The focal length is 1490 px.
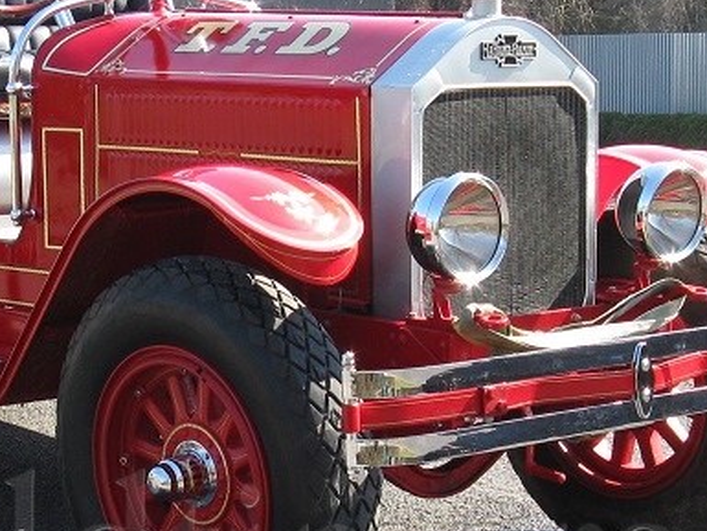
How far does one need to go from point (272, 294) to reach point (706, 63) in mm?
19125

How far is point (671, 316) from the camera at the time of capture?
4157 millimetres

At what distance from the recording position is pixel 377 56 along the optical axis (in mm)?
3957

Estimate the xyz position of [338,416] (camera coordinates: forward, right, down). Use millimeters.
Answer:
(3375, -34, 339)

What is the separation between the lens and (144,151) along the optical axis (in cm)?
444

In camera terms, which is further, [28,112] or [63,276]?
[28,112]

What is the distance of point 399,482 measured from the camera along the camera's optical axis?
468cm

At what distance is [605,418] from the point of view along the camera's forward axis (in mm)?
3632

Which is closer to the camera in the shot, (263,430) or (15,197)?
(263,430)

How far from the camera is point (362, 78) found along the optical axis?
3.92 metres

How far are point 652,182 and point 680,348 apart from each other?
623mm

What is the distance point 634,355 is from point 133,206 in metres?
1.39

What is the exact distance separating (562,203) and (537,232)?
0.47 feet

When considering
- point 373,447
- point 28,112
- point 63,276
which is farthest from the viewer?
point 28,112

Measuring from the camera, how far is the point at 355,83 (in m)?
3.92

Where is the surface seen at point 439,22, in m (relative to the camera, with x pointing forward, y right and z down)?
(4.02, 0.23, -0.65)

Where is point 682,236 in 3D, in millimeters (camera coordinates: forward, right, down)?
(4342, 931, -85)

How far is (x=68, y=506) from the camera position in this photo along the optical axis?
13.1 feet

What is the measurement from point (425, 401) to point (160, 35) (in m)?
1.68

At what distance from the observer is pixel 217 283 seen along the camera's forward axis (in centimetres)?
359

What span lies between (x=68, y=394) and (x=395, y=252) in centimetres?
94

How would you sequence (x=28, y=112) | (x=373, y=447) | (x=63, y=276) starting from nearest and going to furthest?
1. (x=373, y=447)
2. (x=63, y=276)
3. (x=28, y=112)

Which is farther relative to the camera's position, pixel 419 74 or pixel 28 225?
pixel 28 225
